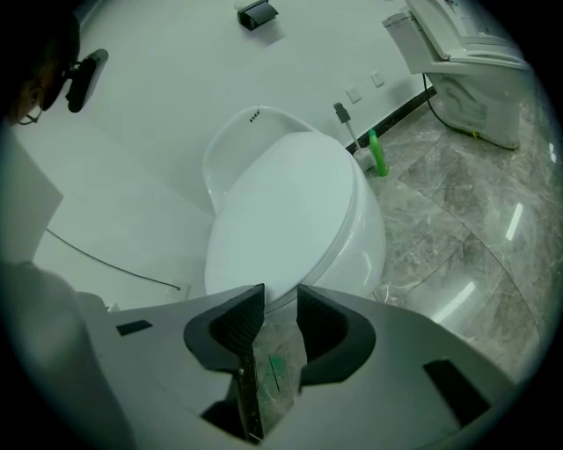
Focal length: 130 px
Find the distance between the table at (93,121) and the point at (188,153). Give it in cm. No table in this image
Find which of the green bottle and the point at (209,217) lies farther from the camera. The point at (209,217)
